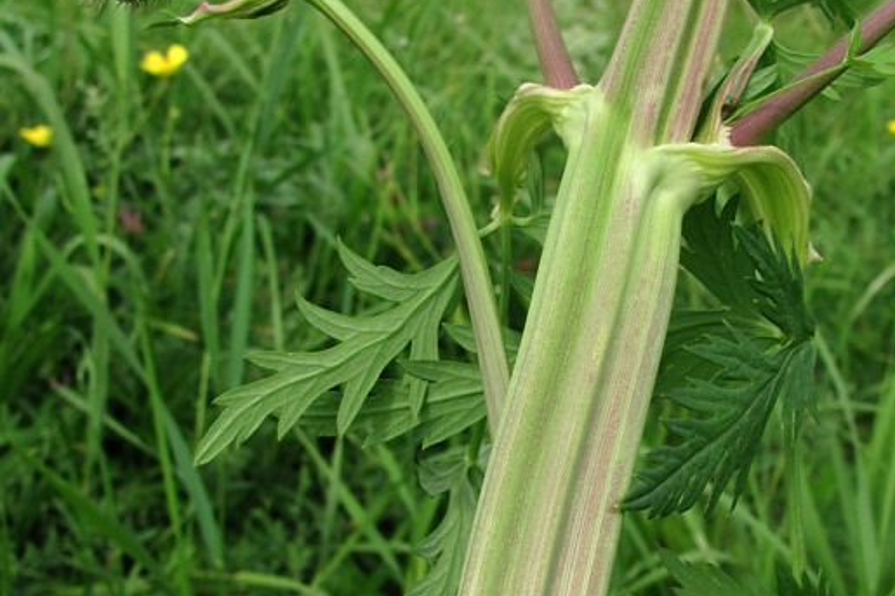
Which has the lower depth value, the slender stem located at [442, 178] or the fern-like leaf located at [343, 357]?
Answer:
slender stem
What is the true 3D distance from the slender stem located at [442, 178] to the fern-like leaf located at [343, 357]? Give it in millimeters. Digits only.
Answer:
42
